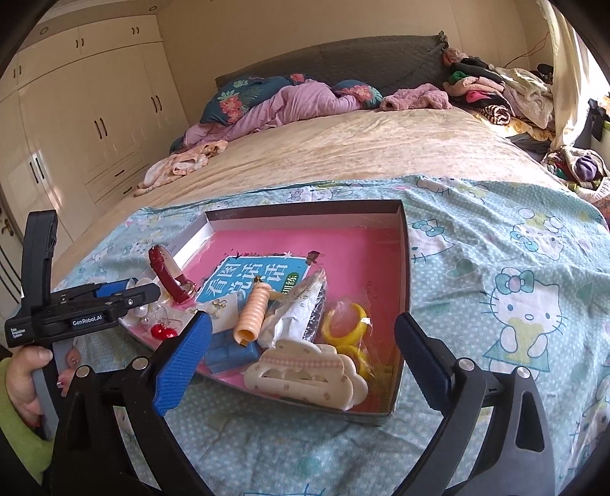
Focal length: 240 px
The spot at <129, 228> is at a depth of 52.6 cm.
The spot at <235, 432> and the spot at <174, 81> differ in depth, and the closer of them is the spot at <235, 432>.
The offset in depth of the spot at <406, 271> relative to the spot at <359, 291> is -3.2 cm.
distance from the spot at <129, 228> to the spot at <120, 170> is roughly 191.6 cm
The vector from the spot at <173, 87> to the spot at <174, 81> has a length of 9.5 cm.
